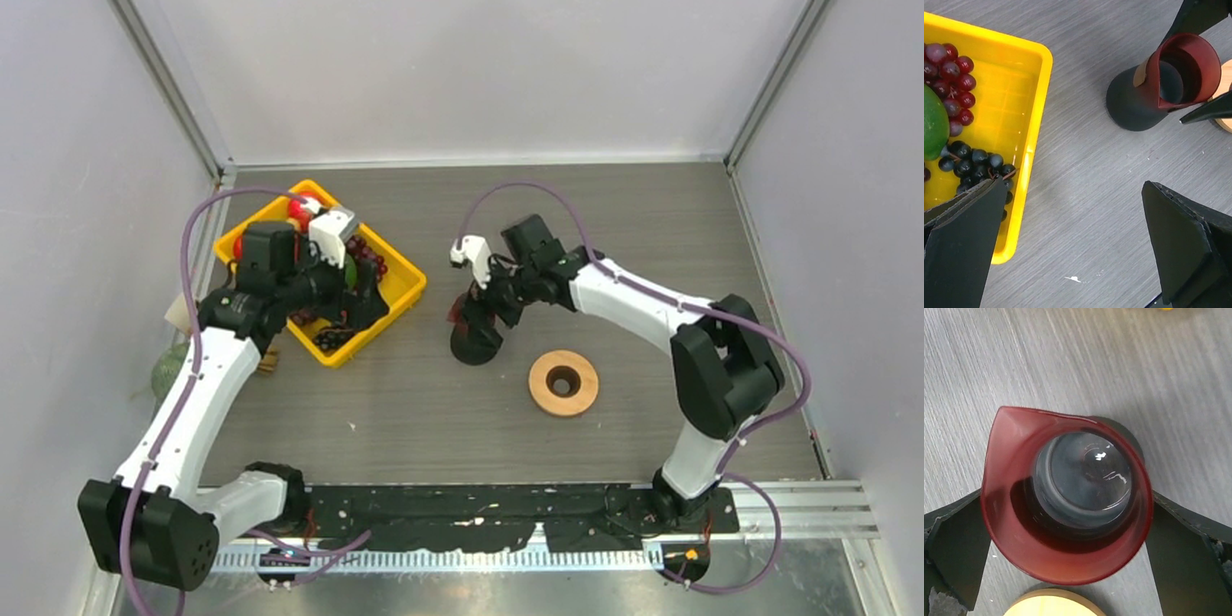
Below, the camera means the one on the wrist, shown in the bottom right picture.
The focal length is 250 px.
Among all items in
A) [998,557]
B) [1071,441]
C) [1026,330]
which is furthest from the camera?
[998,557]

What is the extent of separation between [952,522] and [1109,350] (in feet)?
0.62

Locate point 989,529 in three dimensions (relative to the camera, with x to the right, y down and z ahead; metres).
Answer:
(-0.039, 0.029, 0.108)

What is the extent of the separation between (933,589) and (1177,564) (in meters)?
0.09

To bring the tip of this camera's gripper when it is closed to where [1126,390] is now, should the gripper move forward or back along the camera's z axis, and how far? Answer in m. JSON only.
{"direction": "forward", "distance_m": 0.071}

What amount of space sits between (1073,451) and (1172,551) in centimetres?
10.4

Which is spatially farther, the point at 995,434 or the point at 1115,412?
the point at 1115,412

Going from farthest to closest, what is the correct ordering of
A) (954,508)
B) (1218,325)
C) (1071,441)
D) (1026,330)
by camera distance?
(1026,330), (1218,325), (1071,441), (954,508)

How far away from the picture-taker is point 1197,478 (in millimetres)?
217

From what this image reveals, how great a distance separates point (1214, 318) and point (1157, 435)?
0.10 m

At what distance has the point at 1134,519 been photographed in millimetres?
119

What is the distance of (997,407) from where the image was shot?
0.24 meters

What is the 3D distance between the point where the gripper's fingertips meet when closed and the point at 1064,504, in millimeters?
16

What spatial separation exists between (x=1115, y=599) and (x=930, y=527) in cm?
20.9

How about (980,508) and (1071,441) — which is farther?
(1071,441)

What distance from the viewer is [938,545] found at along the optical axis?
82mm

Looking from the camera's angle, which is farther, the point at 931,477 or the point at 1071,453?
the point at 931,477

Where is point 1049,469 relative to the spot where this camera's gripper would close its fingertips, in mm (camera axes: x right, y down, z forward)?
(-13, -13, 17)

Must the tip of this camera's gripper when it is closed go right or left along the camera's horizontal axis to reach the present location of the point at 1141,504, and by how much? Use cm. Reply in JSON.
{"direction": "right", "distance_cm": 3.4}

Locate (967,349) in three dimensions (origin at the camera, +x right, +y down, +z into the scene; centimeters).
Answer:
(-10.8, -10.9, 24.0)

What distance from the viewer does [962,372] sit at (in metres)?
0.24

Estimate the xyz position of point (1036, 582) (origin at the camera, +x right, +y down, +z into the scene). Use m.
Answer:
(-0.041, 0.120, 0.249)

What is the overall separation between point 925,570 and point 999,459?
53mm

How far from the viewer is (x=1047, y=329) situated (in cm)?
22.6

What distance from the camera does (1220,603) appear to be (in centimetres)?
7.3

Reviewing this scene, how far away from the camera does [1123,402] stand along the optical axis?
0.22 metres

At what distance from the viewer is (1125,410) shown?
222 millimetres
